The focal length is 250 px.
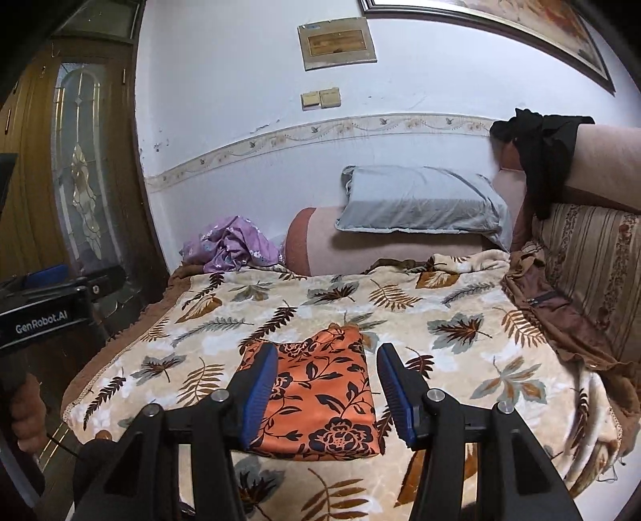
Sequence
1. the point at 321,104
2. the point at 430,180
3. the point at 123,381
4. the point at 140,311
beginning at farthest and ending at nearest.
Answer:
1. the point at 140,311
2. the point at 321,104
3. the point at 430,180
4. the point at 123,381

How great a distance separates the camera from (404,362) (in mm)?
460

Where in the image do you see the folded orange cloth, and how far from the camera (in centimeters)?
(321, 393), 34.7 centimeters

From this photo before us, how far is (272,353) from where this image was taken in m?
0.11

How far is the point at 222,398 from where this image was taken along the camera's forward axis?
7.5cm

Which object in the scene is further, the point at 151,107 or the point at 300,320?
the point at 151,107

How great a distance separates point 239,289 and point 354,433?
2.107 ft

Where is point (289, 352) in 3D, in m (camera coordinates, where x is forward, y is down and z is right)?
(0.479, 0.141, -0.072)

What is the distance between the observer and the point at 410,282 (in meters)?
0.74

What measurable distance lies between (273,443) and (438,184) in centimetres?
87.3

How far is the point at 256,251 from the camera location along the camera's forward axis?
34.48 inches

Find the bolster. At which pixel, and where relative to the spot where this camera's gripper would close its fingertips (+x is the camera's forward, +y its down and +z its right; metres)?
[361,249], offset (0.699, -0.149, 0.123)

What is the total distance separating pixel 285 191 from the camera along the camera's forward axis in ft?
3.55

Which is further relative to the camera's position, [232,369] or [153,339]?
[153,339]

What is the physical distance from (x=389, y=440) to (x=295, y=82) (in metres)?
1.30

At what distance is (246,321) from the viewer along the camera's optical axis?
0.67 m

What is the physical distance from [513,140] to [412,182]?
1.865 feet

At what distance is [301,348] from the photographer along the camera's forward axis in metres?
0.48

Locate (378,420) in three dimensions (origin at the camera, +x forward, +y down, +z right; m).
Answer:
(0.337, 0.218, 0.085)
